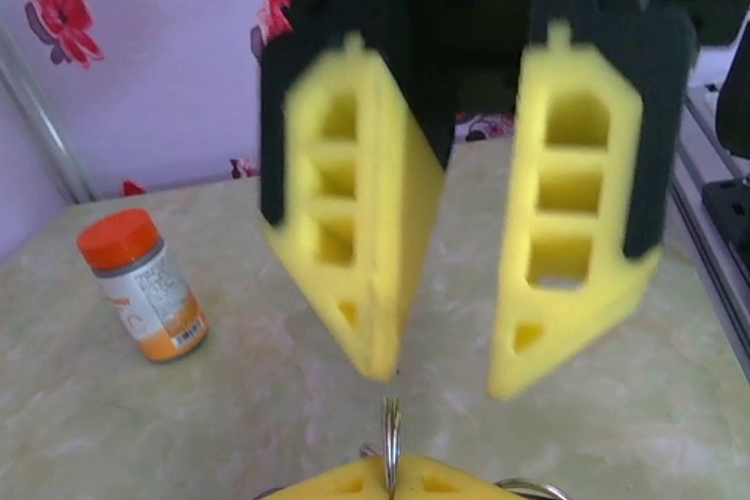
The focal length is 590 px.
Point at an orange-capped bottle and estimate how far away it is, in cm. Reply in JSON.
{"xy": [142, 285], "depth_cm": 40.7}
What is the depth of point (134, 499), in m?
0.344
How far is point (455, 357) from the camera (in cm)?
37.9
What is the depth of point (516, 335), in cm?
10.5
